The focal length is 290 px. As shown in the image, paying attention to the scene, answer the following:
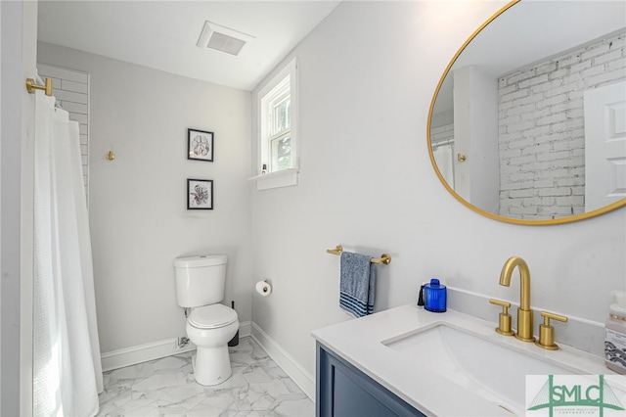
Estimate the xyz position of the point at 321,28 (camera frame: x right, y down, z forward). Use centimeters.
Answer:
(5, -114, 187)

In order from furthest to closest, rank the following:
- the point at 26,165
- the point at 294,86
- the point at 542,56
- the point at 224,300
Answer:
the point at 224,300 → the point at 294,86 → the point at 26,165 → the point at 542,56

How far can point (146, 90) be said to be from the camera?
2.43m

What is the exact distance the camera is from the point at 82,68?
7.24 ft

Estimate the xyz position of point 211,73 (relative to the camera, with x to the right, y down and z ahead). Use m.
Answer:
(-0.88, -1.17, 2.54)

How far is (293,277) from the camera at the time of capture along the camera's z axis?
215 centimetres

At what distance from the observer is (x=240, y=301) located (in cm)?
282

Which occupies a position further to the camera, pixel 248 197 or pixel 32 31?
pixel 248 197

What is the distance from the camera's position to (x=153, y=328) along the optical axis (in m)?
2.45

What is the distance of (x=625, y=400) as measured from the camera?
60 centimetres

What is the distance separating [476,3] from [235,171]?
7.36ft

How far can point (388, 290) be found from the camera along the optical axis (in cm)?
137

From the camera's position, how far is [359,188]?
1554mm

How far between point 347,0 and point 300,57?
0.52 metres

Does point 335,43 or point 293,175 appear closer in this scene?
point 335,43

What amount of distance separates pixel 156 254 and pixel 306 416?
1695 millimetres

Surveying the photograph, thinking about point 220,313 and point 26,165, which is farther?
point 220,313

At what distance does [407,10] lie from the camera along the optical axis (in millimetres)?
1295

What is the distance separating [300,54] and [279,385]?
7.60 ft

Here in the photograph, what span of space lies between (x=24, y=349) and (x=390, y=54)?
185 cm

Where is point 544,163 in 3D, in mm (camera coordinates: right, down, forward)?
(683, -131, 867)

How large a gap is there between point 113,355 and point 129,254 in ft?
2.58

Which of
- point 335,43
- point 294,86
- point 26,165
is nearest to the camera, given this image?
point 26,165
